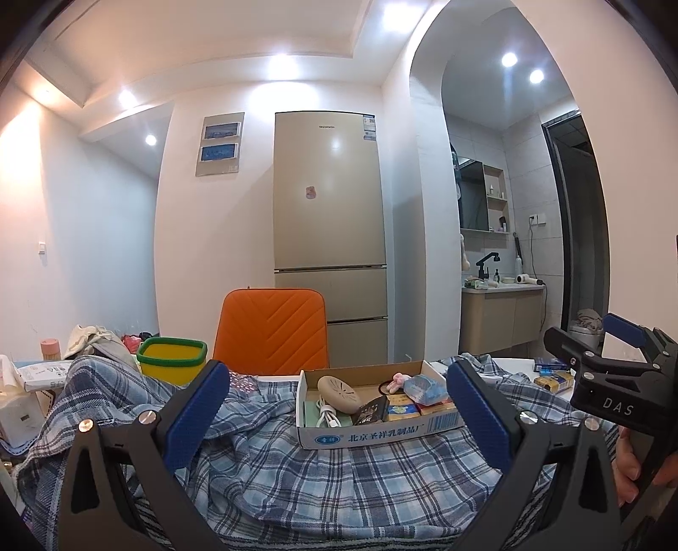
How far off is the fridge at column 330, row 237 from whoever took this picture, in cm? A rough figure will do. approx. 117 centimeters
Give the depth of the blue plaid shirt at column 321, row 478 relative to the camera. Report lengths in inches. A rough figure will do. approx. 9 inches
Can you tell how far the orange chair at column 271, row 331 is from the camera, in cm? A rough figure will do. approx. 74 centimeters
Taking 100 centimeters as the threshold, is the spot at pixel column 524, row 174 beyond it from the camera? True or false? true
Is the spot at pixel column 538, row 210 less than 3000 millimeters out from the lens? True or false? true
